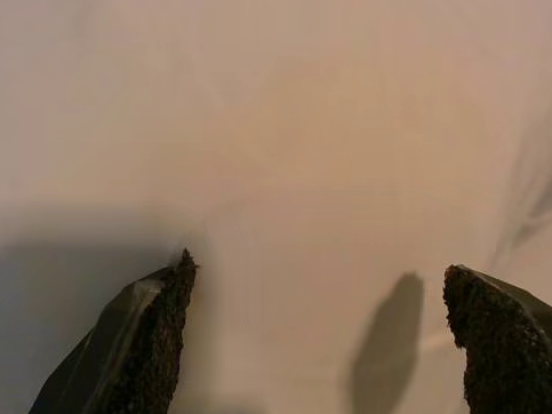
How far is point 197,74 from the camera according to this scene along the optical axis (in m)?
0.109

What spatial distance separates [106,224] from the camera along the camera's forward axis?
3.92 inches

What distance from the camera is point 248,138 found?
11.2 centimetres

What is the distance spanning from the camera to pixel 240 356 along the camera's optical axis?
4.92 inches

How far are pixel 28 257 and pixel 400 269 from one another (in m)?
0.094

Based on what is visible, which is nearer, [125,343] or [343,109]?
[125,343]

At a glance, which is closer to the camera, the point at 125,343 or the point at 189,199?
the point at 125,343

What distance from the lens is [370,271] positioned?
0.437 ft

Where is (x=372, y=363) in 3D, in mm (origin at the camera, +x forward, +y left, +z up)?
(137, -29, -47)

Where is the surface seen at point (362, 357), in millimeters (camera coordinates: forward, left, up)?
(135, -26, -45)

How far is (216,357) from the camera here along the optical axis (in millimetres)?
118

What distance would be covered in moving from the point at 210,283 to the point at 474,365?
6.2 cm

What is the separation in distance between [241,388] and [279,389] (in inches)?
0.48

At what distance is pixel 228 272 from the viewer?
4.46 inches

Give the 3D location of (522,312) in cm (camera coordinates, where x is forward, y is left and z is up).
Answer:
(8.5, -4.6, -2.0)

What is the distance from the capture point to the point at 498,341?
90 millimetres

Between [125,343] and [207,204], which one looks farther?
[207,204]

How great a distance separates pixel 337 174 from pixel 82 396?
8.6cm

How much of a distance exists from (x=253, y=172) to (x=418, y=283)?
6.0 cm

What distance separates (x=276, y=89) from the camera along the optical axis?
0.384ft

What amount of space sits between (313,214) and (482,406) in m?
0.062
